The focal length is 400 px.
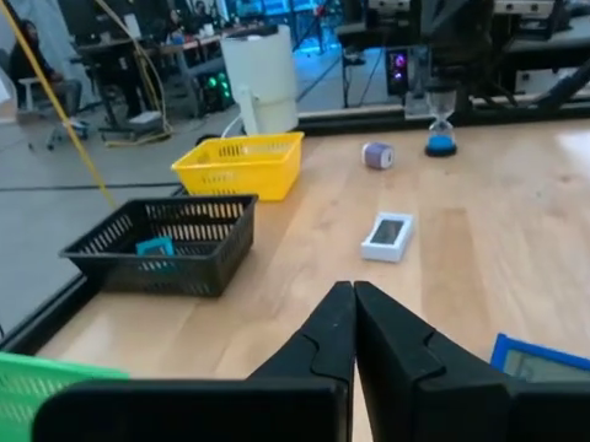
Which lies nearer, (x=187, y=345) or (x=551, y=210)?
(x=187, y=345)

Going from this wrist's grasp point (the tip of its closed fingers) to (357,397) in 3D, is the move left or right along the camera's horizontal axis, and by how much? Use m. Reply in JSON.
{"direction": "right", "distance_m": 0.023}

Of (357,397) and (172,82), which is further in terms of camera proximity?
(172,82)

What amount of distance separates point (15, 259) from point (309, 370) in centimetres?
277.4

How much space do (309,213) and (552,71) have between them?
2.372 feet

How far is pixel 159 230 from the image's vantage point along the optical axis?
17.57 inches

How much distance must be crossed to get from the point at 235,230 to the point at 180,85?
3931 mm

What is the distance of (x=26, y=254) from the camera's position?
2.365 meters

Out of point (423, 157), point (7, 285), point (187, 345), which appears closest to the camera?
point (187, 345)

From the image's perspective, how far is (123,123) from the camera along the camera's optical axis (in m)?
3.788

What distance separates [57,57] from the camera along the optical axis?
12.183ft

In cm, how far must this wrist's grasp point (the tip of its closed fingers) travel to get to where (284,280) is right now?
25.3

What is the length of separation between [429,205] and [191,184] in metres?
0.294

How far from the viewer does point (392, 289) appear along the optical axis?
0.324 m

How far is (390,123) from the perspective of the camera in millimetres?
676

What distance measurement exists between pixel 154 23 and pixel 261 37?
12.368 ft

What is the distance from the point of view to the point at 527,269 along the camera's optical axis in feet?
1.037

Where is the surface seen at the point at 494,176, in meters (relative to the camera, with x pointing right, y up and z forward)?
(0.243, 0.054, 0.472)

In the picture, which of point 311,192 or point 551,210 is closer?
point 551,210

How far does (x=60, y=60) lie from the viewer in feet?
12.248

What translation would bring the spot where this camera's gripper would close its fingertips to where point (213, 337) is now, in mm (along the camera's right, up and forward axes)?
(-78, -70, 201)

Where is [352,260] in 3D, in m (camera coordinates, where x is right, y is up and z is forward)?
(0.054, -0.037, 0.369)

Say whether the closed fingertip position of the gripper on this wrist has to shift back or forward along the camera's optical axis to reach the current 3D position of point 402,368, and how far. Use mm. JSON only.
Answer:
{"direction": "back", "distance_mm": 47}

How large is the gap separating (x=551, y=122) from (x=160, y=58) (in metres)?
3.836

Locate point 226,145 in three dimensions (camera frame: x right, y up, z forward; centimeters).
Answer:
(-9.9, 11.1, 59.1)

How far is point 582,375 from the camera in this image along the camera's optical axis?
0.214 metres

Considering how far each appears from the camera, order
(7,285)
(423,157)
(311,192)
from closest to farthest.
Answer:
(311,192) < (423,157) < (7,285)
